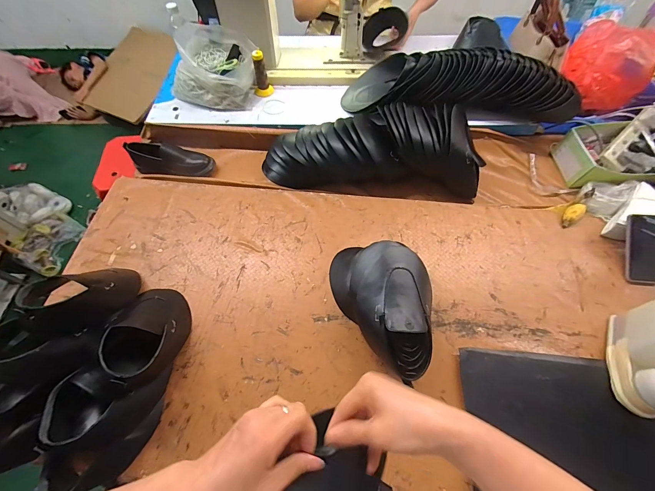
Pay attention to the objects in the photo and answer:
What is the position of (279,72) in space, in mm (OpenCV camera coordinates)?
(-157, -571, 985)

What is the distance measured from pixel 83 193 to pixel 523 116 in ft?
6.906

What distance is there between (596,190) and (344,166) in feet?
2.247

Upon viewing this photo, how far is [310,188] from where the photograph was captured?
88.2 centimetres

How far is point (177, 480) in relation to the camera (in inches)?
10.34

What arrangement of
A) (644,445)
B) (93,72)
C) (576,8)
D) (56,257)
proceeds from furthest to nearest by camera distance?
(93,72) > (56,257) > (576,8) > (644,445)

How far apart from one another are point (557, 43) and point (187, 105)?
1171 millimetres

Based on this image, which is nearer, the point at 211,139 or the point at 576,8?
the point at 211,139

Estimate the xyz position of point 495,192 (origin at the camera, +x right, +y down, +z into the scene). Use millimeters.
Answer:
(502, -159, 894)

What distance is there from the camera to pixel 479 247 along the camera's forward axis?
30.22 inches

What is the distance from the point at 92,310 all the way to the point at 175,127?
614 mm

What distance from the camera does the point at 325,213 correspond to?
82.0 centimetres

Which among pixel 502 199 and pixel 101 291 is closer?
pixel 101 291

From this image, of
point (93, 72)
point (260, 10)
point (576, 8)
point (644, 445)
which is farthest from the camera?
point (93, 72)

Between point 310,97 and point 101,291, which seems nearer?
point 101,291

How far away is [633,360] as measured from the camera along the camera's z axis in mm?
580

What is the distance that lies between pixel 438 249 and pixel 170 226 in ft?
2.316

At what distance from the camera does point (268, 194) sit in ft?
2.788

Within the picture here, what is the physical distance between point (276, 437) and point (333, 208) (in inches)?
24.63

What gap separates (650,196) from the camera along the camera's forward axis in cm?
77.4

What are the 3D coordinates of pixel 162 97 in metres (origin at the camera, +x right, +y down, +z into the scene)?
(-0.546, -0.490, 0.990)

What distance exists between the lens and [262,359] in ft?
2.107

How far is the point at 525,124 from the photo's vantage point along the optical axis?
88.8 cm
